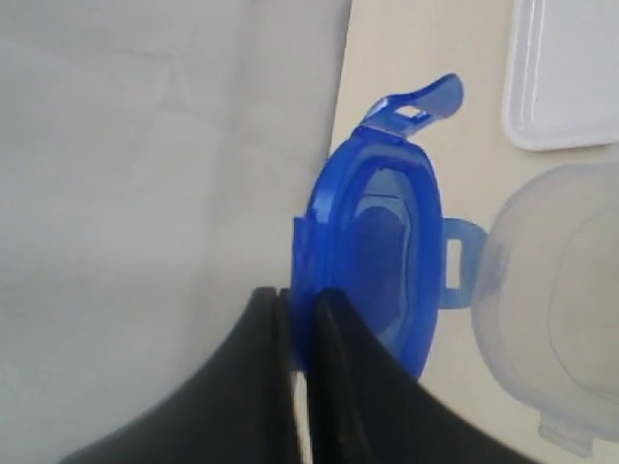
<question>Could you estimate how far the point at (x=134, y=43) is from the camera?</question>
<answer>45.6 centimeters.</answer>
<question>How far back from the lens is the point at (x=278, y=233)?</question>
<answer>52.4 centimeters.</answer>
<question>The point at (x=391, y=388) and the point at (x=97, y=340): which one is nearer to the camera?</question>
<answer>The point at (x=391, y=388).</answer>
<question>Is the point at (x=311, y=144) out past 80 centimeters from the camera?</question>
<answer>No.</answer>
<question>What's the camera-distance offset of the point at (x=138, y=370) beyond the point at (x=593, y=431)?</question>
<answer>13.4 centimeters.</answer>
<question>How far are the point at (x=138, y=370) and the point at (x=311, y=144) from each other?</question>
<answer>25.7 centimeters.</answer>
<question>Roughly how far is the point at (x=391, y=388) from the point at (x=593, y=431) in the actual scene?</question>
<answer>28.8 centimeters.</answer>
